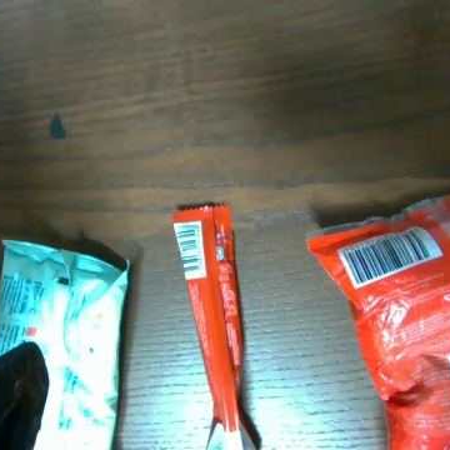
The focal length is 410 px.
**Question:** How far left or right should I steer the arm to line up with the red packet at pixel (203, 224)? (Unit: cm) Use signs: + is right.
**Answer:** -2.2

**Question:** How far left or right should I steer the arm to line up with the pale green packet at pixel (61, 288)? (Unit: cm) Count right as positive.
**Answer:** -10.3

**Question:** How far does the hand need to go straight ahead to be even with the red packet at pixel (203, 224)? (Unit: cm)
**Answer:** 14.1

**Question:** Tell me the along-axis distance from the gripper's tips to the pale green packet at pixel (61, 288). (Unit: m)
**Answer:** 0.122

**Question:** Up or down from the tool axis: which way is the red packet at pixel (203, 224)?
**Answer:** down

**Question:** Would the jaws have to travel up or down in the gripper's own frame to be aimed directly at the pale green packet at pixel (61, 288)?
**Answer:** down

